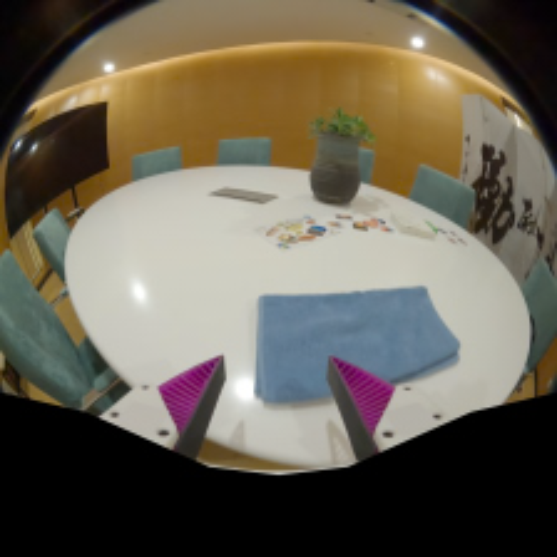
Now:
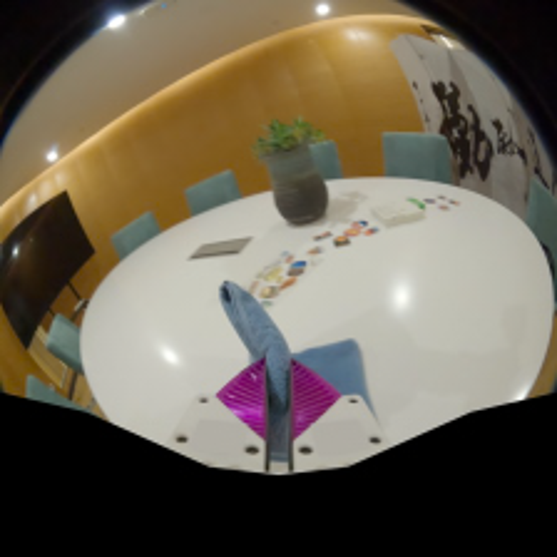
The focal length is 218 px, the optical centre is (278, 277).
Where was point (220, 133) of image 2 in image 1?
[271, 103]
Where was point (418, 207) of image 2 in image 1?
[432, 230]
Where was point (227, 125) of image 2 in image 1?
[281, 100]
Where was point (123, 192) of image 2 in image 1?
[158, 122]
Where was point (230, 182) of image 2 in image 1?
[265, 149]
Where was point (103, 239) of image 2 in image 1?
[120, 159]
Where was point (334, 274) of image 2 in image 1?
[349, 246]
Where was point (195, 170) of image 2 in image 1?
[233, 127]
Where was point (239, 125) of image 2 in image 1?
[292, 104]
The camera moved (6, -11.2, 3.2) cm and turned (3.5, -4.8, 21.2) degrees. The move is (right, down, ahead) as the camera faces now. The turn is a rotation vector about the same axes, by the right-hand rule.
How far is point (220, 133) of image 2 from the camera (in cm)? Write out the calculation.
Same point in image 1: (271, 103)
Lens distortion: too large to triangulate
Depth by eye ≈ 244.3 cm
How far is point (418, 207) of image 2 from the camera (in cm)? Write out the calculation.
Same point in image 1: (432, 230)
Lens distortion: too large to triangulate
Depth by eye ≈ 58.0 cm
